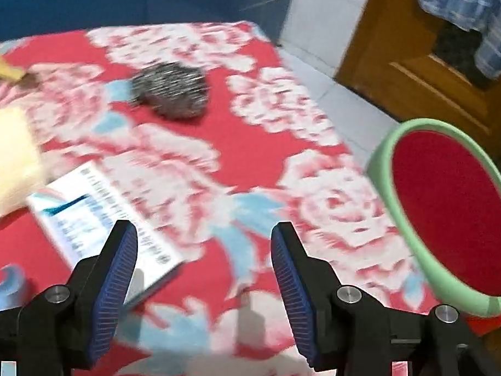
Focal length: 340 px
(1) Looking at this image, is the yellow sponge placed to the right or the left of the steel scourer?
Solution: Left.
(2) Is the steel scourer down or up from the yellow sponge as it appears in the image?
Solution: Up.
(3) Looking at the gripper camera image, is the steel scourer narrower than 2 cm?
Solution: No.
